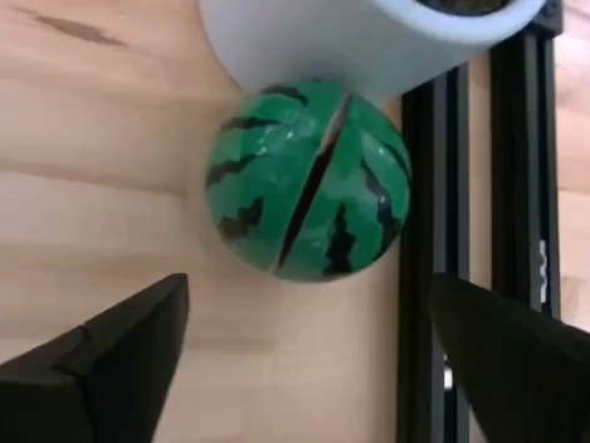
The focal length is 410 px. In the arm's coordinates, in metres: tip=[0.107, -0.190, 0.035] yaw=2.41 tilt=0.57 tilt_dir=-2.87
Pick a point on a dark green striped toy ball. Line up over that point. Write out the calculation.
Dark green striped toy ball: at (306, 179)
Going straight down, the gripper lands at: (299, 287)
Error right in the image: about -0.006 m
Error up in the image: about 0.029 m
Image right, in the arm's axes = (cos(yaw), sin(yaw)) = (cos(2.41), sin(2.41)) = (-0.744, 0.668)
Image up, in the arm's axes = (-sin(yaw), cos(yaw)) = (-0.668, -0.744)
Move = error right * image right + error up * image up = -0.006 * (-0.744, 0.668) + 0.029 * (-0.668, -0.744) = (-0.015, -0.026) m
New position = tip + move = (0.107, -0.190) + (-0.015, -0.026) = (0.092, -0.216) m
Length of the move = sqrt((-0.015)^2 + (-0.026)^2) = 0.030 m
Lined up to begin with (within 0.02 m)? 0.030 >= 0.02, so no
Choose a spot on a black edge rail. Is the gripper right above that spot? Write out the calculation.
Black edge rail: at (432, 243)
Going straight down, the gripper lands at: (299, 287)
Error right in the image: about 0.064 m
Error up in the image: about 0.016 m
Image right, in the arm's axes = (cos(yaw), sin(yaw)) = (cos(2.41), sin(2.41)) = (-0.744, 0.668)
Image up, in the arm's axes = (-sin(yaw), cos(yaw)) = (-0.668, -0.744)
Move = error right * image right + error up * image up = 0.064 * (-0.744, 0.668) + 0.016 * (-0.668, -0.744) = (-0.058, 0.031) m
New position = tip + move = (0.107, -0.190) + (-0.058, 0.031) = (0.049, -0.159) m
Length of the move = sqrt((-0.058)^2 + 0.031^2) = 0.066 m
Lined up (within 0.02 m)? 0.066 >= 0.02, so no
